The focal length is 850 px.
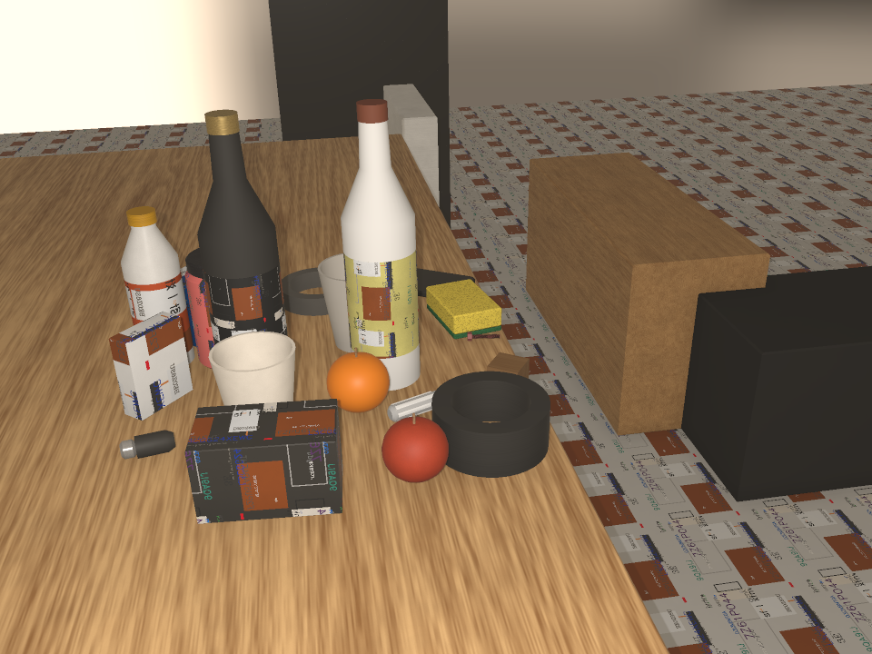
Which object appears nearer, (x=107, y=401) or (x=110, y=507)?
(x=110, y=507)

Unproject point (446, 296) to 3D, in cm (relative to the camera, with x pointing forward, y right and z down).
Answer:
(106.4, 1.3, -3.8)

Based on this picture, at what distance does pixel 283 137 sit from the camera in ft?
9.127

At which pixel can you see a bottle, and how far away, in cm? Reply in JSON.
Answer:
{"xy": [381, 254], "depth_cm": 85.3}

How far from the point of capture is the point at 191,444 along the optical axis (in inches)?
27.86

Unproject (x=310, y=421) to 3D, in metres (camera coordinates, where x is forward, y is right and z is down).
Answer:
(0.736, -0.108, 0.081)

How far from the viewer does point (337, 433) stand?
740 mm

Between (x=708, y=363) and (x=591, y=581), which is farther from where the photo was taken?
(x=708, y=363)

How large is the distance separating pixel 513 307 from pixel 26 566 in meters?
2.174

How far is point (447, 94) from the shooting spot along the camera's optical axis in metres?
2.806

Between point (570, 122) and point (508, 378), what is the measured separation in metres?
4.383

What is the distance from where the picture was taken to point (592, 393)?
7.430 feet

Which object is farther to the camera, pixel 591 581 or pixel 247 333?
pixel 247 333

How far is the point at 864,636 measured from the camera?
1.526 meters

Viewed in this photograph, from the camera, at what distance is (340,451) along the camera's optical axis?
769 millimetres

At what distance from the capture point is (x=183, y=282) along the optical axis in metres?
1.001

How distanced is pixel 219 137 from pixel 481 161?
3595 millimetres

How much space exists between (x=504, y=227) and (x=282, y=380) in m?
2.702
